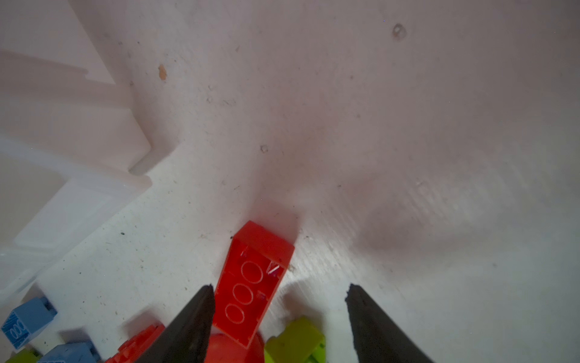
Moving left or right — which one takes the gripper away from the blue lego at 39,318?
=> right
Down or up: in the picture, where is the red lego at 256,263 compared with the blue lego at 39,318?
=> up
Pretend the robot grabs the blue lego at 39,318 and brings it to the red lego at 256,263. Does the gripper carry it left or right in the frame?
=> right
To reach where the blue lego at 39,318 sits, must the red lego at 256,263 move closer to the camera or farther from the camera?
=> farther
